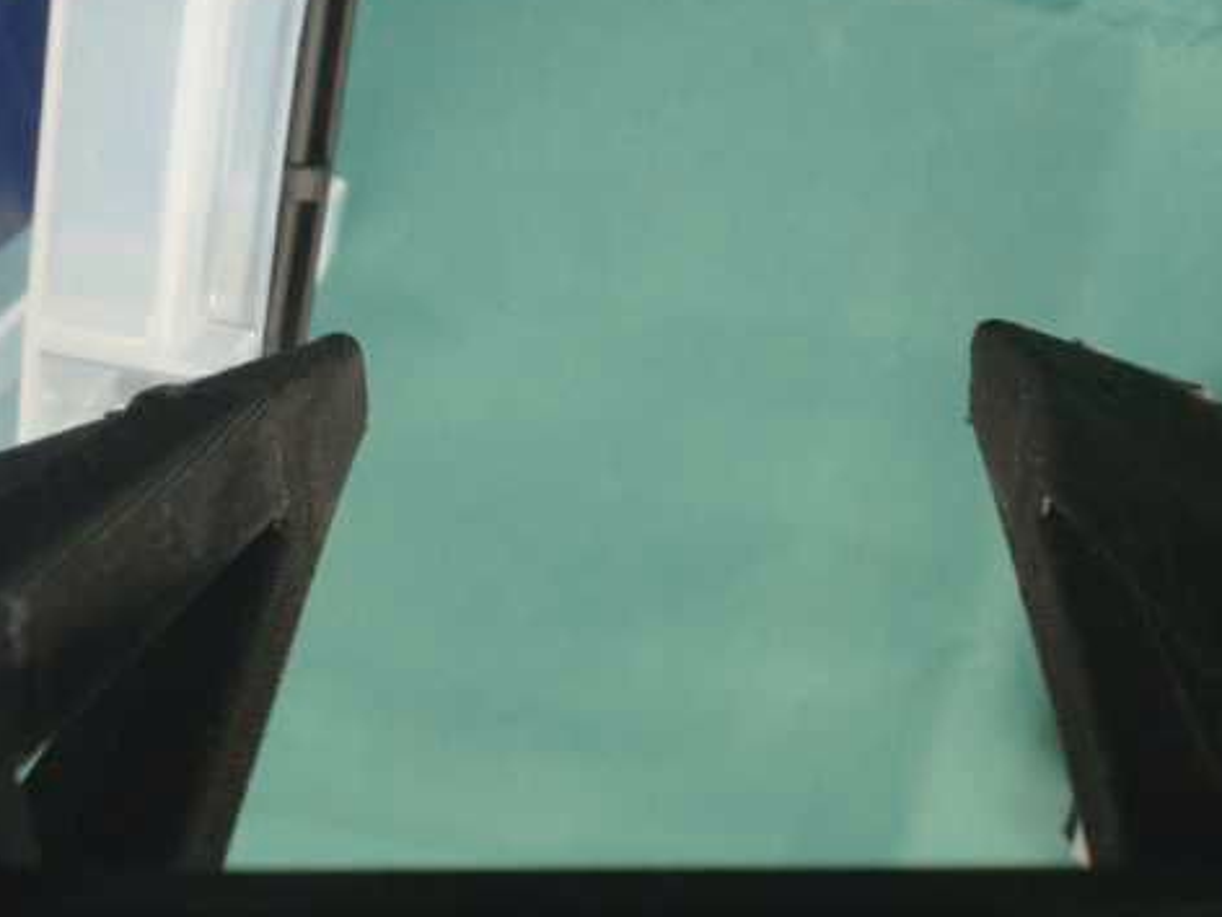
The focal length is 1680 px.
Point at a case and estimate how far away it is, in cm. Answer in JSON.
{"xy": [166, 115], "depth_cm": 18.9}
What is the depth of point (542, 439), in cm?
38.5
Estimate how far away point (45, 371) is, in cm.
20.1
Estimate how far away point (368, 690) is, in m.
0.409
